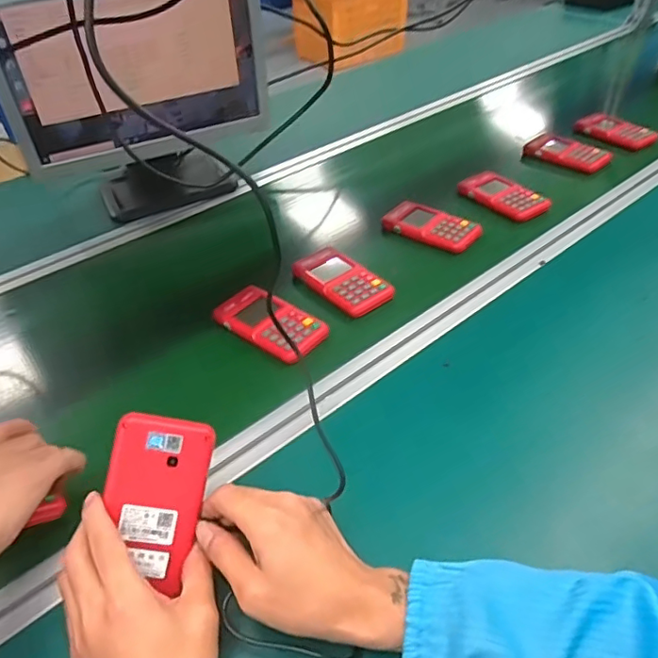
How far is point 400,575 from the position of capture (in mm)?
382

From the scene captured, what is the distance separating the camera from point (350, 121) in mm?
1426

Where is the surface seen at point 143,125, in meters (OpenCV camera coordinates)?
(-0.267, -0.293, 0.793)

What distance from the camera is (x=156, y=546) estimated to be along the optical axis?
39.6 cm

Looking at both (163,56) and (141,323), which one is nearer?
(163,56)

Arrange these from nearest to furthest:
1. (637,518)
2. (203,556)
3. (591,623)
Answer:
1. (591,623)
2. (203,556)
3. (637,518)

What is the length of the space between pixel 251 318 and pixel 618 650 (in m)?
0.455

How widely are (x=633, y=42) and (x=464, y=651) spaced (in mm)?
1490

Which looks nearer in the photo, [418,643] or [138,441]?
[418,643]

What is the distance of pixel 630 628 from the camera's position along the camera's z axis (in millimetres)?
329

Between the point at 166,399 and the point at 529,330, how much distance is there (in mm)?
537

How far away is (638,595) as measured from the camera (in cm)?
33.4

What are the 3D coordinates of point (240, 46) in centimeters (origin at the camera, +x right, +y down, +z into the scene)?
(-12.5, -39.9, 77.8)

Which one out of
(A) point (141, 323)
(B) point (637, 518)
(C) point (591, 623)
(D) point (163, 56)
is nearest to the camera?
(C) point (591, 623)

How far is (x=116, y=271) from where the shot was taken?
31.31 inches

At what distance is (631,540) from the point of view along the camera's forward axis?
57.0 centimetres

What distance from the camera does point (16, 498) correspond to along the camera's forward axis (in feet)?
1.255

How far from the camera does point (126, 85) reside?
0.739 metres

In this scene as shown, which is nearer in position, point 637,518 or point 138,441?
point 138,441

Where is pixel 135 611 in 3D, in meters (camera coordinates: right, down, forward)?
(-0.118, 0.173, 0.336)

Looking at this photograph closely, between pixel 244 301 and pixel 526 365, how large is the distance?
34.7cm

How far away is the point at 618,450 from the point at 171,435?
463mm

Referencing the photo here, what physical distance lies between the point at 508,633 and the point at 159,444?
0.259 metres
